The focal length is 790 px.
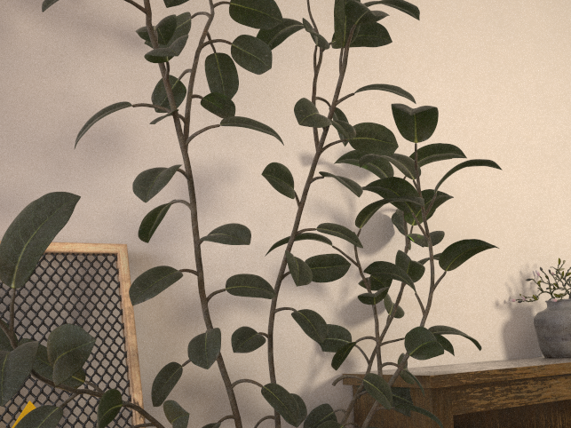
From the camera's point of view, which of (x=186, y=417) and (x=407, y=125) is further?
(x=407, y=125)

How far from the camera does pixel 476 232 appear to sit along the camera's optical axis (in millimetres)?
3220

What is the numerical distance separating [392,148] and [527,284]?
4.73 ft

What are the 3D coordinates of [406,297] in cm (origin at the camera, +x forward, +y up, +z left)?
(296, -32, -46)

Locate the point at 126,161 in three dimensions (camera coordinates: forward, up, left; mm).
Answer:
(2445, 162, 487)

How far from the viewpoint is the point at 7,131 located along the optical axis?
7.44 feet

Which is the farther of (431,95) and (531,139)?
(531,139)

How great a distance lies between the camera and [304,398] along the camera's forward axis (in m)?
2.65

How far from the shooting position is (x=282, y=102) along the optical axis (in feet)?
9.17

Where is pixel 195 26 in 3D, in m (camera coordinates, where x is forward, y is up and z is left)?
(2.65, 0.63, 0.30)

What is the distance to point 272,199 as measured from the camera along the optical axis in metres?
2.71

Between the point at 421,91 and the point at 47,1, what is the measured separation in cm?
187

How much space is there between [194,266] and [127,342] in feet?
1.26

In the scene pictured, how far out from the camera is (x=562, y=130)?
363 cm

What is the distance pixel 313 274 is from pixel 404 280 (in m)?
0.32

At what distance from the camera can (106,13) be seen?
2.48 metres

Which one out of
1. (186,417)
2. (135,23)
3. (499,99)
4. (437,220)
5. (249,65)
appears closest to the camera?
(186,417)

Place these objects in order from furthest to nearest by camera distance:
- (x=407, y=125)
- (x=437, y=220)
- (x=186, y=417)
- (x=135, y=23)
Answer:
(x=437, y=220), (x=135, y=23), (x=407, y=125), (x=186, y=417)

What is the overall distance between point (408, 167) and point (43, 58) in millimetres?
1132

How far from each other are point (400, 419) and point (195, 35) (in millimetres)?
1435

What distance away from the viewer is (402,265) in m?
2.64

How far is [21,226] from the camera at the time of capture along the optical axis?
1639mm

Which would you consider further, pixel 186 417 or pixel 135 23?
pixel 135 23
